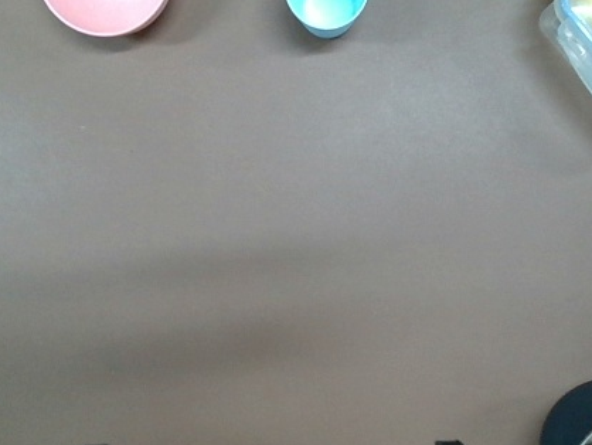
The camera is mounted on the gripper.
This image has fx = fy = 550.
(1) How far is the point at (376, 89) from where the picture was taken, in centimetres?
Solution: The depth is 57.3 centimetres.
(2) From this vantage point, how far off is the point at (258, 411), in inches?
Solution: Approximately 24.4 inches.
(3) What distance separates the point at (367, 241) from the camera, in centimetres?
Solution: Roughly 59.0 centimetres from the viewpoint.
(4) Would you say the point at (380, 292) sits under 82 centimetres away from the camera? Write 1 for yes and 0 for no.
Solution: 1
